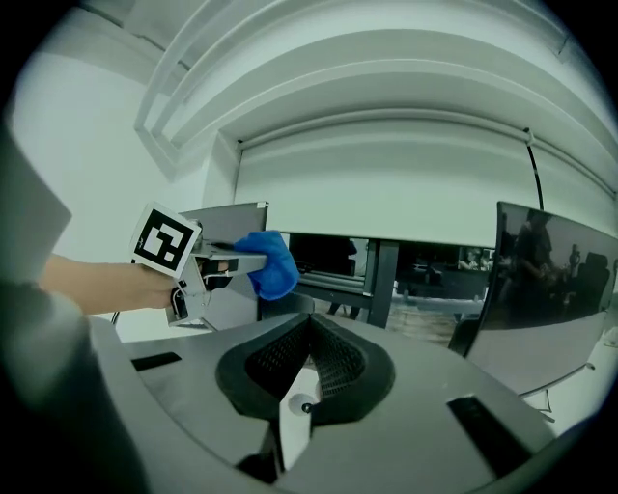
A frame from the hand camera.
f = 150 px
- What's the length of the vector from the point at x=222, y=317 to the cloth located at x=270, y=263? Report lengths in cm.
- roughly 25.0 centimeters
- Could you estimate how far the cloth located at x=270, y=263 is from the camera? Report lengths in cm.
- roughly 24.5 centimeters
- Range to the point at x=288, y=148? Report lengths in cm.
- roughly 72.4 centimeters
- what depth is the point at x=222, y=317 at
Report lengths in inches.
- roughly 13.1 inches
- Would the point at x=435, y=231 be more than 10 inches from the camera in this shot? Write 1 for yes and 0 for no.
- 1
